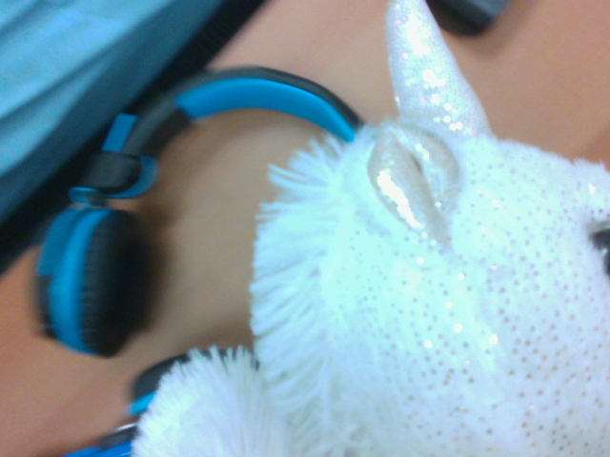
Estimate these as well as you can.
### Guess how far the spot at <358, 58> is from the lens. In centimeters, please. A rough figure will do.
22 centimeters

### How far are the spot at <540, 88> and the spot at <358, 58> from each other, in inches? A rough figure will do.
3 inches

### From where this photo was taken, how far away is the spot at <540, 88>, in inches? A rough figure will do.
8 inches

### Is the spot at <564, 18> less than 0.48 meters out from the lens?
yes

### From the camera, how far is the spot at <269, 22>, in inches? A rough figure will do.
9 inches

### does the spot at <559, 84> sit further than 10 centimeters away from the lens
yes

